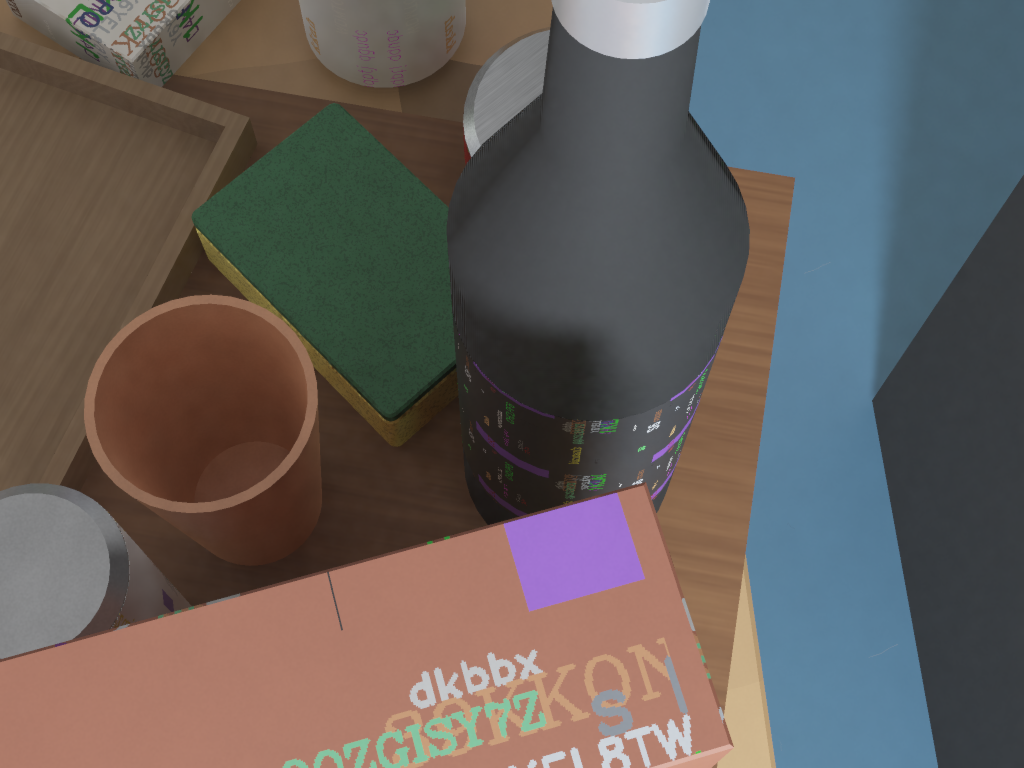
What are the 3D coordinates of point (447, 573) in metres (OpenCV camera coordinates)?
(-0.013, 0.039, 0.300)

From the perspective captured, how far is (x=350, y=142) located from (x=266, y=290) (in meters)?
0.067

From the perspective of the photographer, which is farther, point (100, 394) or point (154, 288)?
point (154, 288)

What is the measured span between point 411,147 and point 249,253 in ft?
0.300

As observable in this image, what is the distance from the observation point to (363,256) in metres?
0.533

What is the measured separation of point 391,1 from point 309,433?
18.7 cm

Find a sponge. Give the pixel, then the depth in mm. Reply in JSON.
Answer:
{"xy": [346, 266], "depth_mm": 532}

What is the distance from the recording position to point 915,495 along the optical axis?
50.26 inches

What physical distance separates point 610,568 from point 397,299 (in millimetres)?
244

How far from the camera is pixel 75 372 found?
0.550 metres

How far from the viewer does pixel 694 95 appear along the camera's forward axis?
1.509m

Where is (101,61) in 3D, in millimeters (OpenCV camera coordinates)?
(-164, -129, 590)

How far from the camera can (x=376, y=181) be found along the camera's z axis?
1.786 ft

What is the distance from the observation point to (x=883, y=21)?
1.543m

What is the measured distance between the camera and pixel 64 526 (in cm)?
39.4

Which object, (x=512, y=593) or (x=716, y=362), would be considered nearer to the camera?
(x=512, y=593)

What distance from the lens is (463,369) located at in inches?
16.40

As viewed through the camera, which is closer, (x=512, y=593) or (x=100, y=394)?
(x=512, y=593)
